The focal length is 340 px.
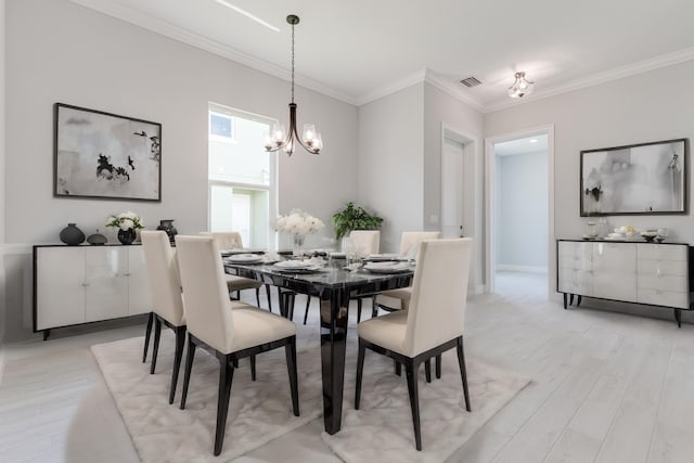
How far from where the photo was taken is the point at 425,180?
168 inches

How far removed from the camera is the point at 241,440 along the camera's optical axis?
4.88ft

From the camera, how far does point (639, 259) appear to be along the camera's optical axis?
3541mm

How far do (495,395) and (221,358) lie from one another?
1.50 meters

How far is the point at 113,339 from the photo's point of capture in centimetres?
279

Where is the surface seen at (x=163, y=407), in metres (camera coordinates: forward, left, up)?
(1.76, 0.96, -0.92)

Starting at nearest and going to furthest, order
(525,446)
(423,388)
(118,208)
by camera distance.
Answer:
(525,446)
(423,388)
(118,208)

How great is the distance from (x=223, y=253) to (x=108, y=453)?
1366 millimetres

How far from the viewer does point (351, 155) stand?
5.04 m

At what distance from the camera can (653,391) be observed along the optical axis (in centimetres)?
199

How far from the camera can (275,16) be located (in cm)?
314

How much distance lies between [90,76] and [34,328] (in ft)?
7.08

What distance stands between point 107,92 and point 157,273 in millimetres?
2112

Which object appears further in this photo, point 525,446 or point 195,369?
point 195,369

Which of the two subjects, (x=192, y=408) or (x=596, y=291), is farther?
(x=596, y=291)

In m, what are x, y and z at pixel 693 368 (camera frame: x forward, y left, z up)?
(2.35, -2.42, -0.95)

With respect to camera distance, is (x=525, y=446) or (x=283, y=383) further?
(x=283, y=383)

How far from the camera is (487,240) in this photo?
203 inches

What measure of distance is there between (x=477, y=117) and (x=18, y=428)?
5713mm

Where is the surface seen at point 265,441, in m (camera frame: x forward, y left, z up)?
(1.49, 0.36, -0.94)

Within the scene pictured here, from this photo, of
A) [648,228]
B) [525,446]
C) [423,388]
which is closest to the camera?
[525,446]

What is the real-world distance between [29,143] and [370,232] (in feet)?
9.59

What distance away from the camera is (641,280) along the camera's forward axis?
353cm
